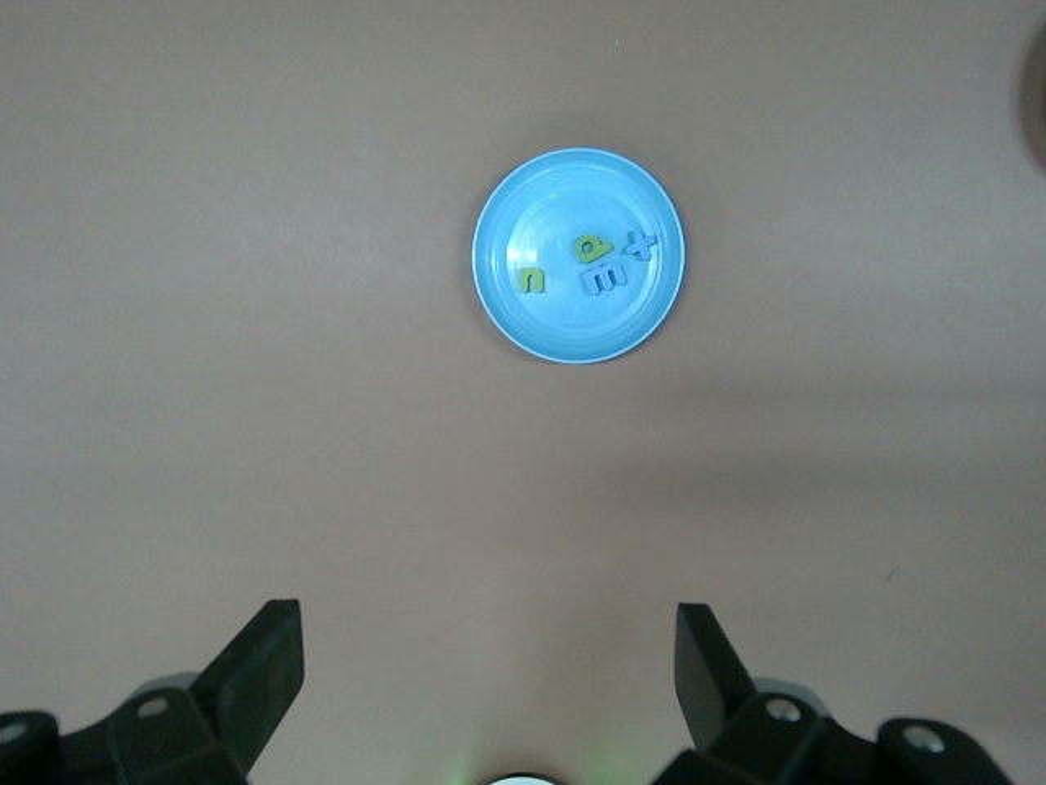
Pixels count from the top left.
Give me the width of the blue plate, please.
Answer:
198mm
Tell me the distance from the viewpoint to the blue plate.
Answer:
603mm
